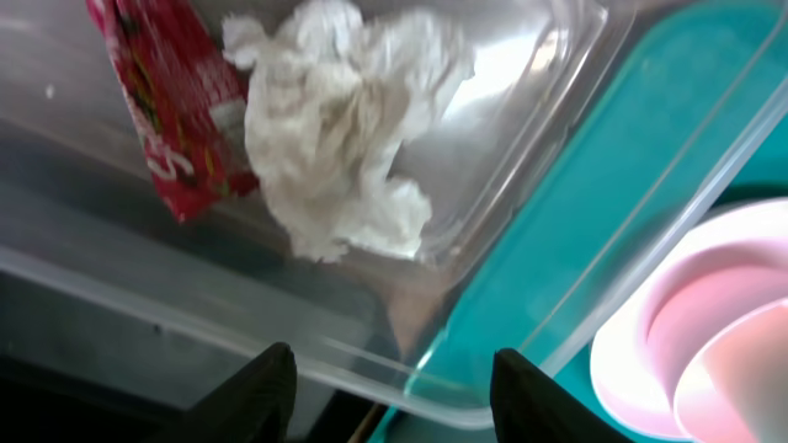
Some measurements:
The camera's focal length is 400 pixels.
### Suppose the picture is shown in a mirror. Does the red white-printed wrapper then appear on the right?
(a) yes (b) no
a

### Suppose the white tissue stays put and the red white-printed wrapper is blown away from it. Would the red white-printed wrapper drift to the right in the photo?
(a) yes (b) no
b

